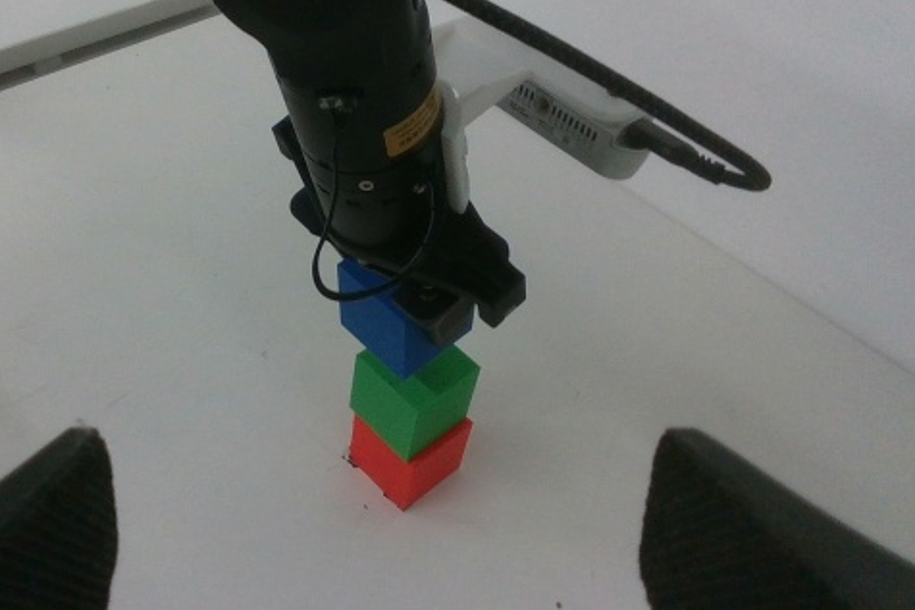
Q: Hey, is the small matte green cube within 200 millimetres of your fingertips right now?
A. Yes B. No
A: B
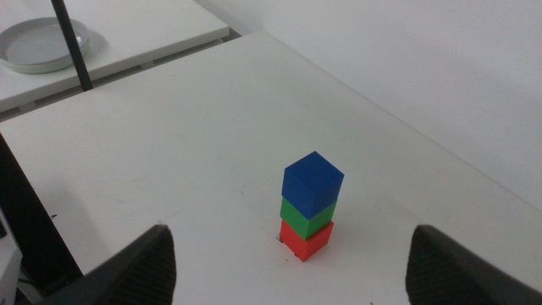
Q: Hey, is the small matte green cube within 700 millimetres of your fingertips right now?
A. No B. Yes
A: B
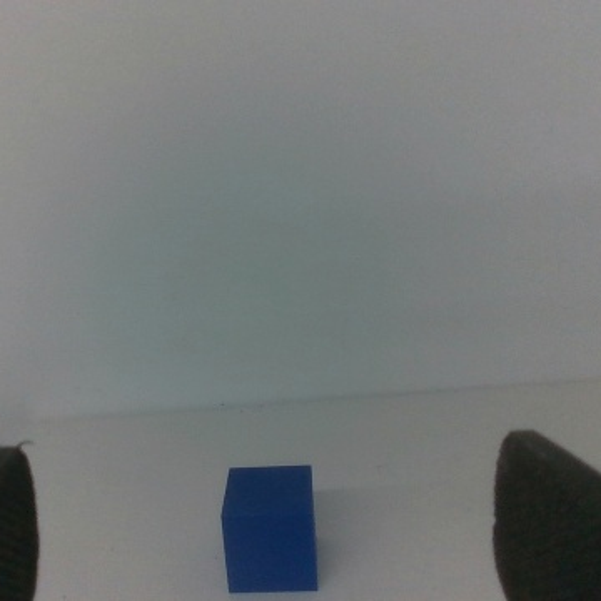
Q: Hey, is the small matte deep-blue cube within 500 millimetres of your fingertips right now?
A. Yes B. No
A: A
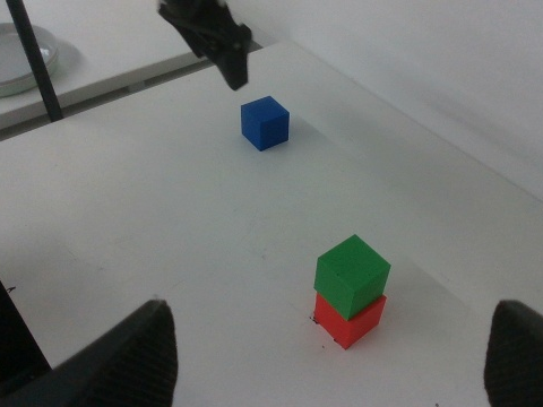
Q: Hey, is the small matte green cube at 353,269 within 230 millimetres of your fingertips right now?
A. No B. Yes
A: A
